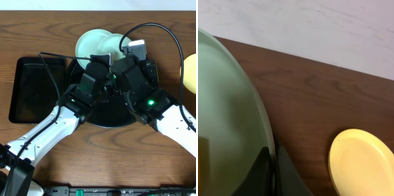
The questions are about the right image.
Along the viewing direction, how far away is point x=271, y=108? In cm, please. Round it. 40 cm.
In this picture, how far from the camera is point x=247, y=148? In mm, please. 112 mm.
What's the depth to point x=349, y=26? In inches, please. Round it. 19 in.
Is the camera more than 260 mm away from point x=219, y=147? No.
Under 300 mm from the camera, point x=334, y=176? No.
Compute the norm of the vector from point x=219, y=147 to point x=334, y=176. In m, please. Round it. 0.29 m.
